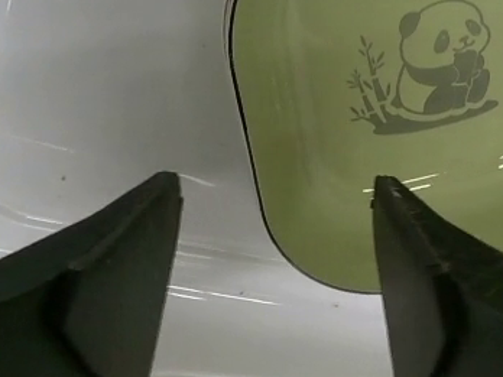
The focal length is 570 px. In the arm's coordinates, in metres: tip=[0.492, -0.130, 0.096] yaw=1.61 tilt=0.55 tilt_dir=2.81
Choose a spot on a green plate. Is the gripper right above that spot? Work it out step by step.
Green plate: pixel (451, 25)
Where the gripper would land: (253, 132)
Offset right in the image ~ 0.078 m
Offset up in the image ~ 0.027 m
Image right, in the arm's axes = (cos(yaw), sin(yaw)) = (cos(1.61), sin(1.61)) = (-0.039, 0.999)
Image up, in the arm's axes = (-sin(yaw), cos(yaw)) = (-0.999, -0.039)
Move = offset right * image right + offset up * image up = 0.078 * (-0.039, 0.999) + 0.027 * (-0.999, -0.039) = (-0.030, 0.077) m
Target = tip + move = (0.492, -0.130) + (-0.030, 0.077) = (0.462, -0.053) m
Distance to move = sqrt((-0.030)**2 + 0.077**2) = 0.083 m
Lined up (within 0.02 m)? 0.083 >= 0.02, so no
